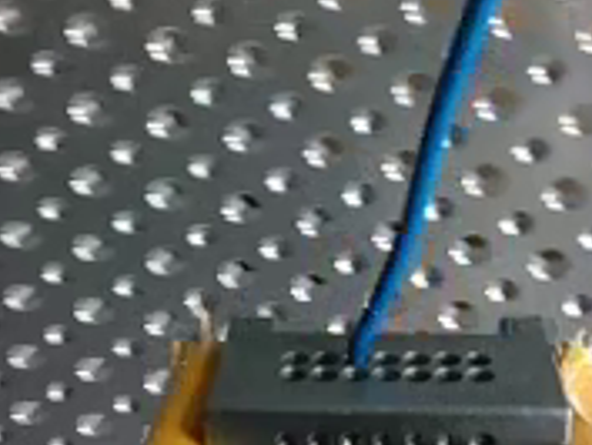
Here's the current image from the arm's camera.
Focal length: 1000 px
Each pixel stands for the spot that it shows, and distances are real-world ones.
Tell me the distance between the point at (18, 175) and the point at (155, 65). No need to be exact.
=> about 52 millimetres
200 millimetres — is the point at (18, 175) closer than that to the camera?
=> no
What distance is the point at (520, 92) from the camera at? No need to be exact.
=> about 234 millimetres
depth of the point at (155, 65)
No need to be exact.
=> about 250 millimetres
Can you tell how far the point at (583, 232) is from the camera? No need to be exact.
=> about 247 millimetres
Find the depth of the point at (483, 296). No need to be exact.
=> about 260 millimetres
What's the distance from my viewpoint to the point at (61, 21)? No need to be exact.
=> about 250 millimetres
